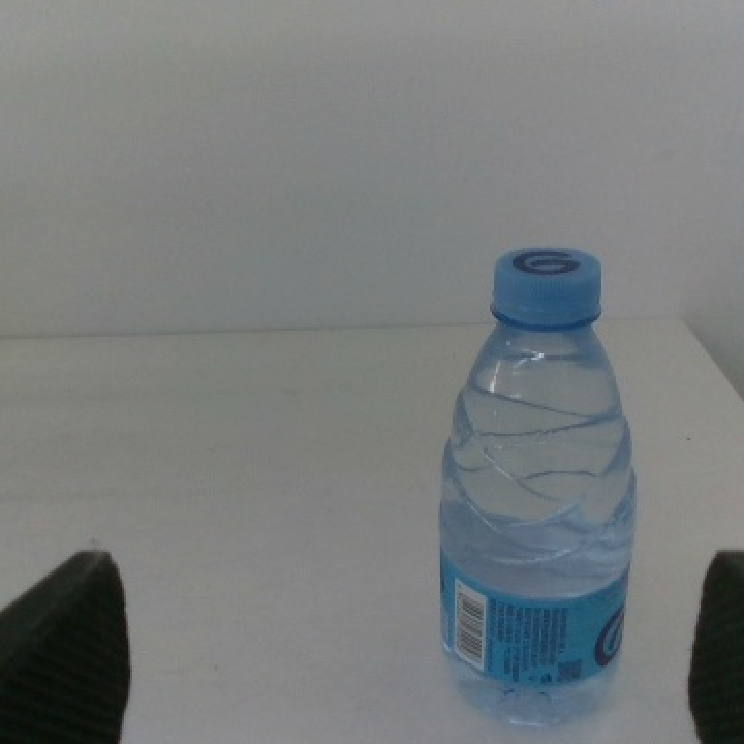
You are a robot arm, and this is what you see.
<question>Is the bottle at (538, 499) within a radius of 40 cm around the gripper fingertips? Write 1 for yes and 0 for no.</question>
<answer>1</answer>
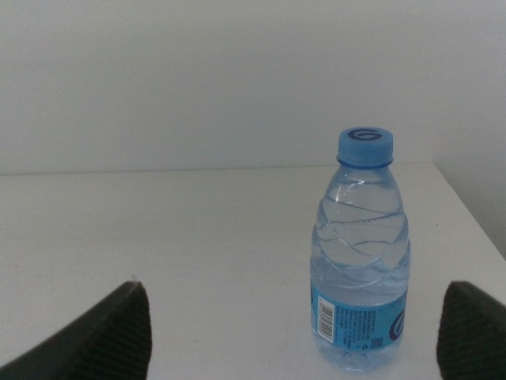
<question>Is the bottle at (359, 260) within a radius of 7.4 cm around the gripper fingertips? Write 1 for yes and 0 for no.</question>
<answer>0</answer>
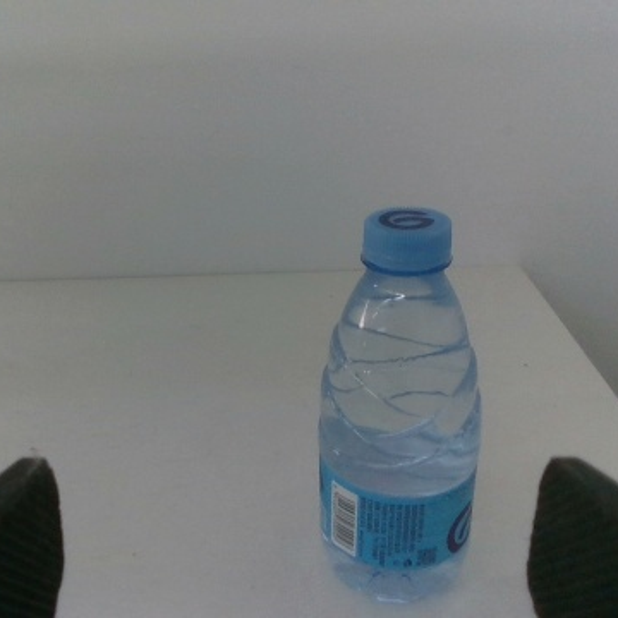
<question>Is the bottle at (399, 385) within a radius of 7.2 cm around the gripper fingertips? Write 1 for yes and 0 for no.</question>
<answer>0</answer>
